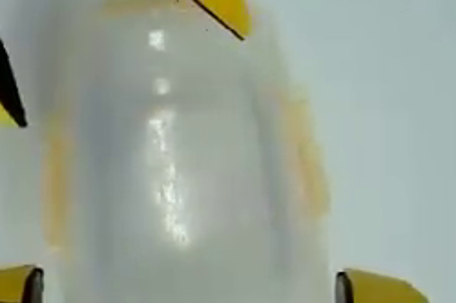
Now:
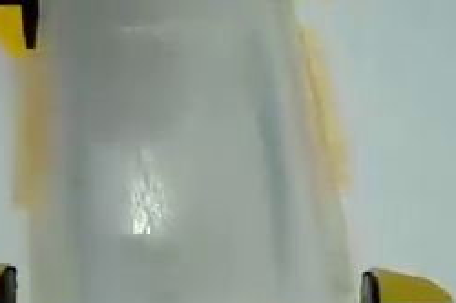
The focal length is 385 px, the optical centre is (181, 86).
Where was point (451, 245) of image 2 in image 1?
[422, 84]
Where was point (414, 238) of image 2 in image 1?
[385, 74]
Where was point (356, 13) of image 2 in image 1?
out of view
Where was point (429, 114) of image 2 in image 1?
out of view
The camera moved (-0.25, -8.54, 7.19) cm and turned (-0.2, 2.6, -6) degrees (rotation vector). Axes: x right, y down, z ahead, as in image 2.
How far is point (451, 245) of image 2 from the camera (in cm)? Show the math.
Match in image 1: (422, 84)
Lens distortion: too large to triangulate
Estimated depth ≈ 18.5 cm
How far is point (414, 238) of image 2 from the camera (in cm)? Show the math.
Match in image 1: (385, 74)
Lens distortion: too large to triangulate
Estimated depth ≈ 18.7 cm
